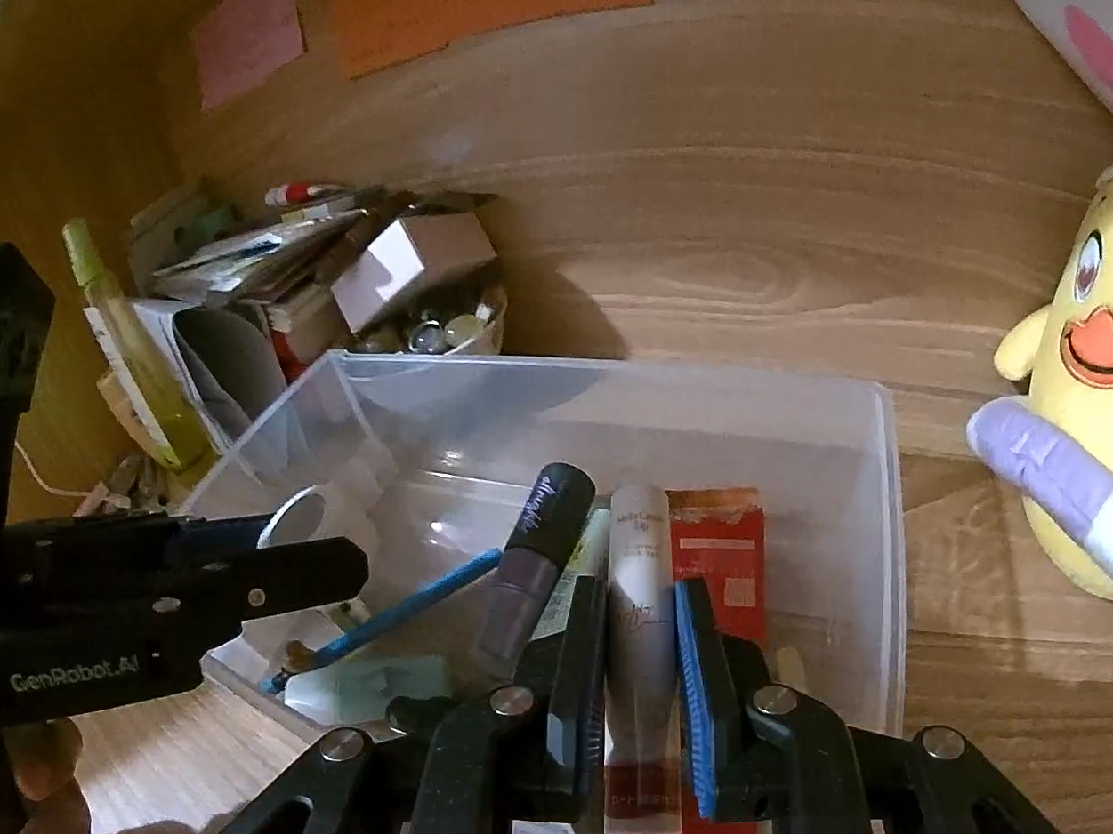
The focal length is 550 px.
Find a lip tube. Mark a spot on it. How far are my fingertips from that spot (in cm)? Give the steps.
Where the fingertips would meet: at (637, 612), depth: about 12.9 cm
Lip tube: at (542, 542), depth: about 20.7 cm
Forward = object depth - fingertip depth = 20.7 - 12.9 = 7.8 cm
Right of the fingertips: about -3.6 cm
Down from the fingertips: about -0.5 cm
Total distance = sqrt(forward^2 + right^2 + down^2) = sqrt(7.8^2 + (-3.6)^2 + (-0.5)^2) = 8.6 cm
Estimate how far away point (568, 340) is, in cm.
34.6
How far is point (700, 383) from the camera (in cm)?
19.6
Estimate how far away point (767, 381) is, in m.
0.188
